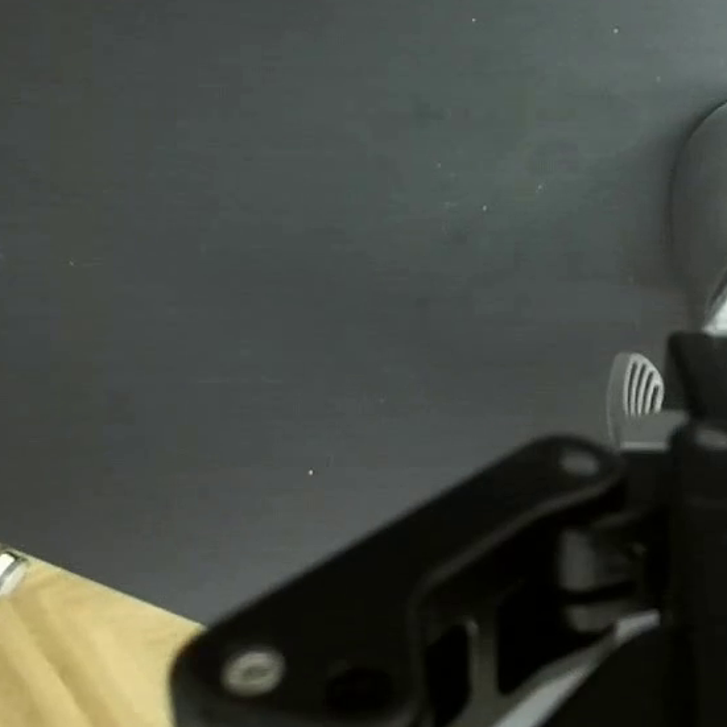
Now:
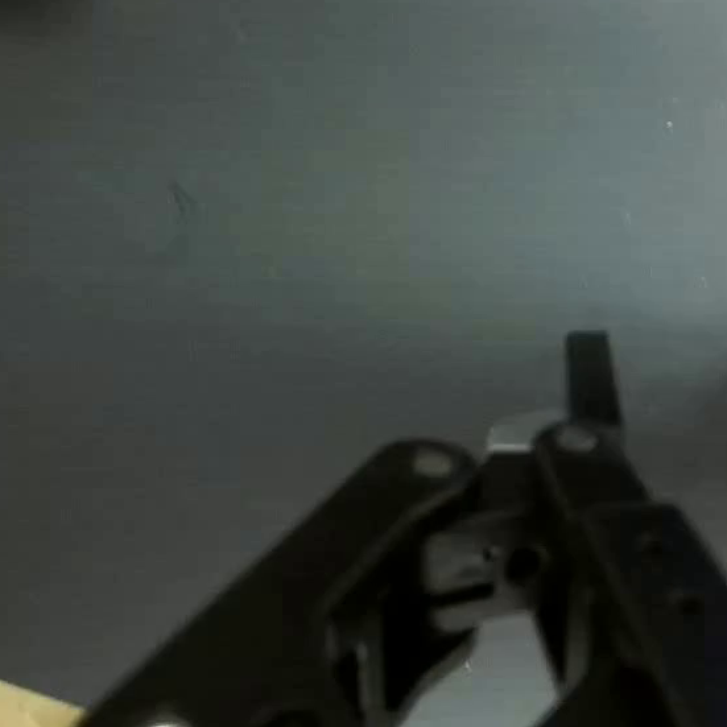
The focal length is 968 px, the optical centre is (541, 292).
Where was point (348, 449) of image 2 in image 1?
[188, 217]
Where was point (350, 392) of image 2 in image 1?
[192, 147]
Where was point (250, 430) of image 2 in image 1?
[72, 185]
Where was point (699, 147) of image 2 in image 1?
out of view
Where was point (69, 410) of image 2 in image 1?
out of view
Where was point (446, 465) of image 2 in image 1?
on the gripper
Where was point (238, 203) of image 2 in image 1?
out of view
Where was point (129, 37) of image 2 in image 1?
out of view
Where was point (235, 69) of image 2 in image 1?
out of view
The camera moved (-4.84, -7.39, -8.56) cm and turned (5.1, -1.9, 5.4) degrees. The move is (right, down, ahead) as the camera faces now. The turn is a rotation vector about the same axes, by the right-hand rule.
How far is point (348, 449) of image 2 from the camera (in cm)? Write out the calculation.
Match in image 1: (188, 217)
Lens distortion: small
Corrected for the turn = (188, 217) rotated by (-5.1, 1.9, -5.4) degrees = (223, 335)
Disparity in x = 223 - 348 = -125 px
Pixels from centre = 223 - 541 = -318 px
Depth = (focal length * move right - pixels from centre * move ahead) / disparity = (968 * (-4.84) - (-318) * (-8.56)) / (-125) = (-4685.12 - 2722.08) / (-125) = -7407.2 / (-125) = 59.3 cm
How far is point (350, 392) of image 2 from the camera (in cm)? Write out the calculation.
Match in image 1: (192, 147)
Lens distortion: small
Corrected for the turn = (192, 147) rotated by (-5.1, 1.9, -5.4) degrees = (223, 266)
Disparity in x = 223 - 350 = -127 px
Pixels from centre = 223 - 541 = -318 px
Depth = (focal length * move right - pixels from centre * move ahead) / disparity = (968 * (-4.84) - (-318) * (-8.56)) / (-127) = (-4685.12 - 2722.08) / (-127) = -7407.2 / (-127) = 58.3 cm
